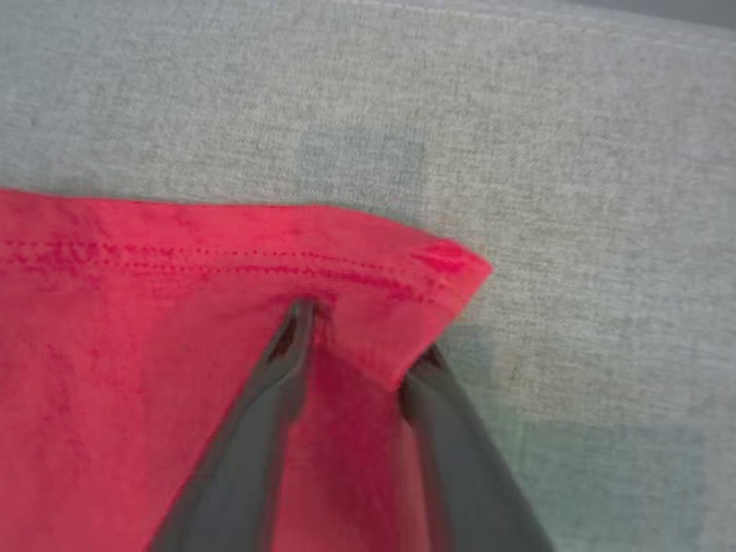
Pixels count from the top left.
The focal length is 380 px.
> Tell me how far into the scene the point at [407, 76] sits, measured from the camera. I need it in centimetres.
about 11.7 centimetres
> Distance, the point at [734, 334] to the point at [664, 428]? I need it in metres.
about 0.028 metres
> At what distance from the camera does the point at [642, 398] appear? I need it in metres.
about 0.092 metres
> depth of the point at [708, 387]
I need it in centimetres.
about 9.2 centimetres
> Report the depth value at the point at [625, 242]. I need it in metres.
about 0.107 metres
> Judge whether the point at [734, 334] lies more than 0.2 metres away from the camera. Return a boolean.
false
